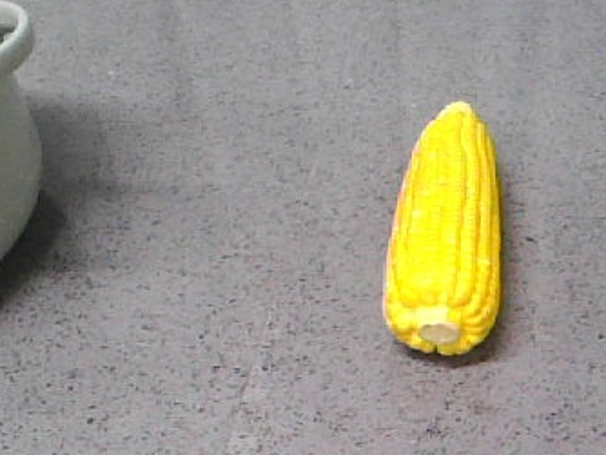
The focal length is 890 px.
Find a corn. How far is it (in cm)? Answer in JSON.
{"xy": [441, 298], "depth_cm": 37.4}
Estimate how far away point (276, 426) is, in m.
0.377
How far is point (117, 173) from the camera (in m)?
0.519
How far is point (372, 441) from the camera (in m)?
0.369
